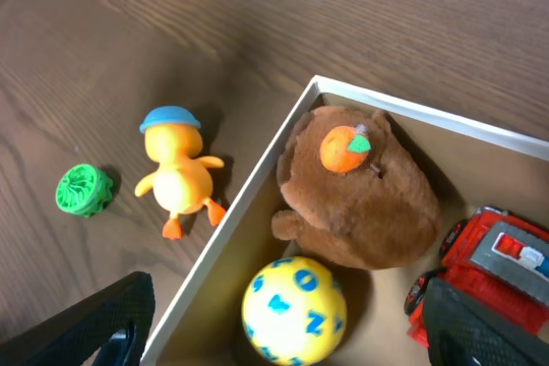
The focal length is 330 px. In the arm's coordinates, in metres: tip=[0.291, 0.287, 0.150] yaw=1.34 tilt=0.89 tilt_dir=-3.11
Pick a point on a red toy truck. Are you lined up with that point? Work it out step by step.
Red toy truck: pixel (506, 259)
Where the gripper would land, going straight down: (343, 317)
Gap right in the picture ≈ 0.086 m
Gap up in the picture ≈ 0.025 m
Picture right, in the arm's axes = (cos(yaw), sin(yaw)) = (cos(1.34), sin(1.34)) = (0.229, 0.973)
Picture up, in the arm's axes = (-sin(yaw), cos(yaw)) = (-0.973, 0.229)
Move = gap right × picture right + gap up × picture up = 0.086 × (0.229, 0.973) + 0.025 × (-0.973, 0.229) = (-0.005, 0.089) m
New position = tip + move = (0.291, 0.287) + (-0.005, 0.089) = (0.286, 0.376) m
Length of the move = √((-0.005)² + 0.089²) = 0.089 m
Lined up (within 0.02 m)? 0.089 ≥ 0.02, so no
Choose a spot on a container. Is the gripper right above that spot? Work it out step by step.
Container: pixel (488, 166)
Where the gripper would land, going straight down: (343, 317)
Gap right in the picture ≈ 0.087 m
Gap up in the picture ≈ 0.074 m
Picture right, in the arm's axes = (cos(yaw), sin(yaw)) = (cos(1.34), sin(1.34)) = (0.229, 0.973)
Picture up, in the arm's axes = (-sin(yaw), cos(yaw)) = (-0.973, 0.229)
Move = gap right × picture right + gap up × picture up = 0.087 × (0.229, 0.973) + 0.074 × (-0.973, 0.229) = (-0.052, 0.102) m
New position = tip + move = (0.291, 0.287) + (-0.052, 0.102) = (0.239, 0.389) m
Length of the move = √((-0.052)² + 0.102²) = 0.114 m
Lined up (within 0.02 m)? 0.114 ≥ 0.02, so no
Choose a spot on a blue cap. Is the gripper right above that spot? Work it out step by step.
Blue cap: pixel (168, 115)
Where the gripper would land, going straight down: (343, 317)
Gap right in the picture ≈ -0.143 m
Gap up in the picture ≈ 0.167 m
Picture right, in the arm's axes = (cos(yaw), sin(yaw)) = (cos(1.34), sin(1.34)) = (0.229, 0.973)
Picture up, in the arm's axes = (-sin(yaw), cos(yaw)) = (-0.973, 0.229)
Move = gap right × picture right + gap up × picture up = -0.143 × (0.229, 0.973) + 0.167 × (-0.973, 0.229) = (-0.195, -0.101) m
New position = tip + move = (0.291, 0.287) + (-0.195, -0.101) = (0.096, 0.186) m
Length of the move = √((-0.195)² + (-0.101)²) = 0.220 m
Lined up (within 0.02 m)? 0.220 ≥ 0.02, so no
